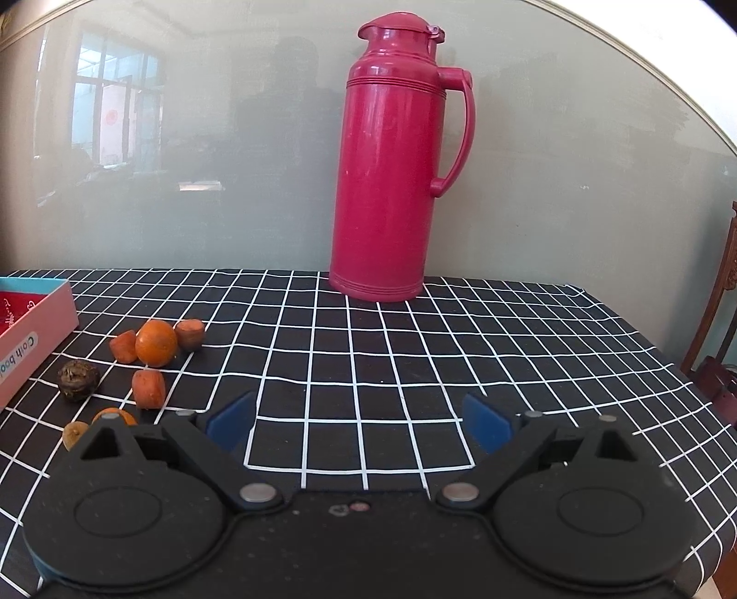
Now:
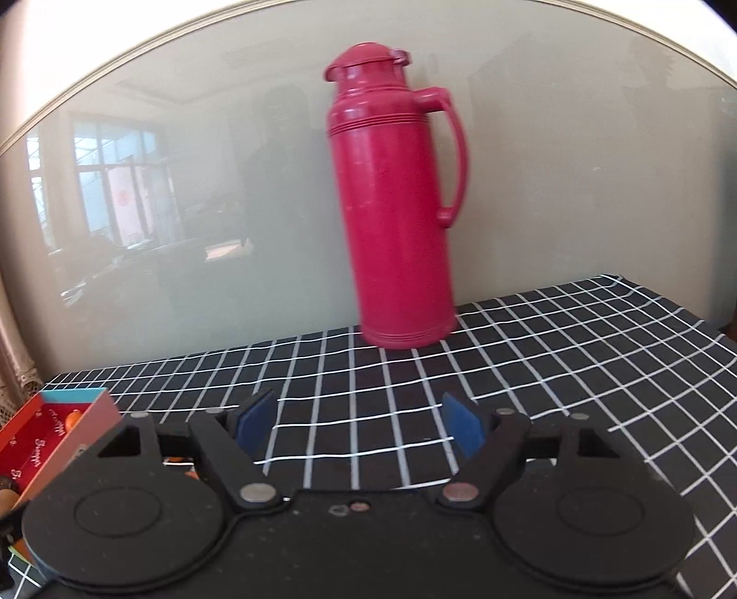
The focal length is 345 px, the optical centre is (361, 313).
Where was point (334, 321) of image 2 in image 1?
[303, 262]
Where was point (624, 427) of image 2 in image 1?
[570, 414]
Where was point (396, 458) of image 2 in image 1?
[350, 394]
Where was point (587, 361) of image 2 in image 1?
[542, 351]
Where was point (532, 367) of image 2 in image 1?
[489, 343]
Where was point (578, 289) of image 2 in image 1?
[542, 290]
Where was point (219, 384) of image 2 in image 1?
[180, 298]
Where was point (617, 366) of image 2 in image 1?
[570, 362]
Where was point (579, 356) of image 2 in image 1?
[535, 345]
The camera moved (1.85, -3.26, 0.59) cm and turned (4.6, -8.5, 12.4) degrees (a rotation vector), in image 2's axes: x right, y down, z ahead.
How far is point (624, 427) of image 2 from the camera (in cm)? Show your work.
Same point in image 1: (570, 414)
Lens distortion: too large to triangulate
Depth: about 21.1 cm
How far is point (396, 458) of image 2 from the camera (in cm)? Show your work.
Same point in image 1: (350, 394)
Lens distortion: too large to triangulate
Depth: about 25.2 cm
